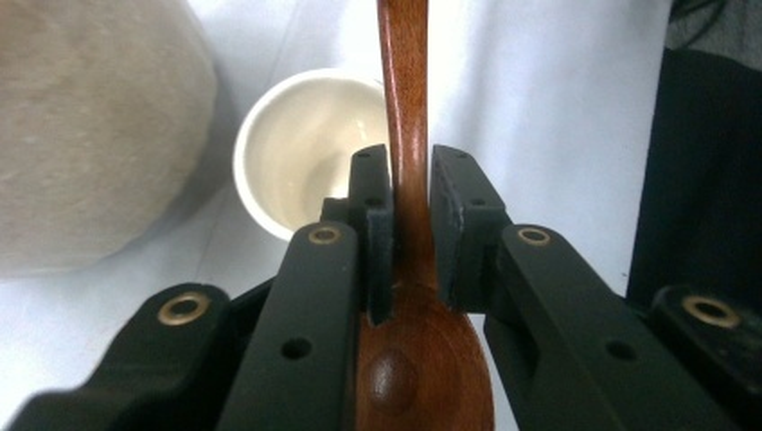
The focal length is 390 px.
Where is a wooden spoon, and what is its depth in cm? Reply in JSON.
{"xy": [425, 390], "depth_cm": 9.9}
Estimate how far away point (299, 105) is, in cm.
14.3
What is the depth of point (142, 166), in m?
0.154
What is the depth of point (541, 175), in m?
0.193
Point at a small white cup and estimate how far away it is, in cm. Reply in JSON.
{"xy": [315, 119], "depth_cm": 15.3}
